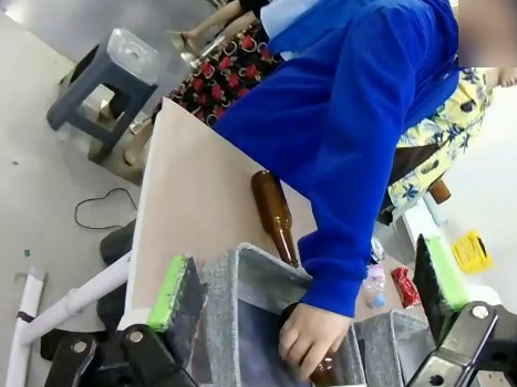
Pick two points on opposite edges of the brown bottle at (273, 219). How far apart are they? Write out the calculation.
True size ≈ 5.3 cm
Opposite edges: (263, 223), (290, 215)
Size in the image = √((290 - 263)² + (223 - 215)²) = 28 px
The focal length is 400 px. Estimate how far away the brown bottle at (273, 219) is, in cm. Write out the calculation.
Distance from the camera = focal length · true size / size in the image = 400 · 5.3 / 28 = 75.7 cm
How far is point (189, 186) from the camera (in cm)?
62.0
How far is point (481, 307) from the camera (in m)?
0.091
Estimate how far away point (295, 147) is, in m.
0.890
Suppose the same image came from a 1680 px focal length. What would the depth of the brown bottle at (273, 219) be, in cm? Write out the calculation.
Distance from the camera = focal length · true size / size in the image = 1680 · 5.3 / 28 = 318.0 cm
